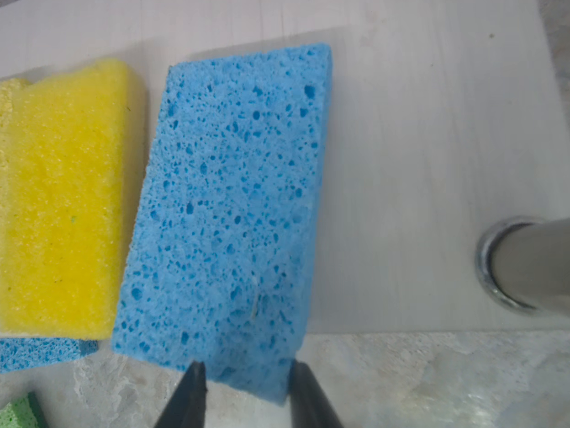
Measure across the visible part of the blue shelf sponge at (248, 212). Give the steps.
True size: about 7.6 cm
Endpoints: (142, 190), (316, 227)
Size in pixels = sqrt((316 - 142)^2 + (227 - 190)^2) = 178 px
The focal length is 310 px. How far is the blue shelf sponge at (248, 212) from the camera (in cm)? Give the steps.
Distance from the camera = focal length * true size / size in pixels = 310 * 7.6 / 178 = 13.2 cm
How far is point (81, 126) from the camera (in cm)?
14.7
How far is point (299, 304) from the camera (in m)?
0.107
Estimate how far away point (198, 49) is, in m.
0.158
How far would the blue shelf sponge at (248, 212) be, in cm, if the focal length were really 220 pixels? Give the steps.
Distance from the camera = focal length * true size / size in pixels = 220 * 7.6 / 178 = 9.4 cm
